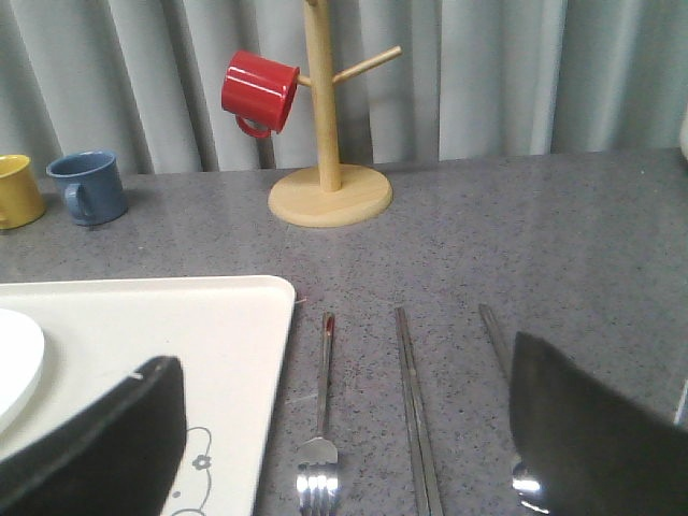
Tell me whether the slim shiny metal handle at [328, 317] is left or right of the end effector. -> For the slim shiny metal handle at [328, 317], it's left.
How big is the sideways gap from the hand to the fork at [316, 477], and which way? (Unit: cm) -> Probably 1.9 centimeters to the left.
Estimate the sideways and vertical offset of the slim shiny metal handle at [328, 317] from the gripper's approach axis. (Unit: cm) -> In gripper coordinates, pointing the fingers straight at the slim shiny metal handle at [328, 317] calls for a shift of 1.6 centimeters to the left and 14.4 centimeters down.
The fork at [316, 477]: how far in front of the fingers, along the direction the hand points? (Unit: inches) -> Estimated 6.1 inches.
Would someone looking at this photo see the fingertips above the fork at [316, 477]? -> Yes.
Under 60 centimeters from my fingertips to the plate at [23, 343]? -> yes
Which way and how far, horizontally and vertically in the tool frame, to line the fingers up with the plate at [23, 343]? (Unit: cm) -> The in-plane displacement from the gripper axis to the plate at [23, 343] amounts to 26.0 centimeters to the left and 15.3 centimeters down.
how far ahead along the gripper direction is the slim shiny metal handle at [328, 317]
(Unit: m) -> 0.301 meters or so.
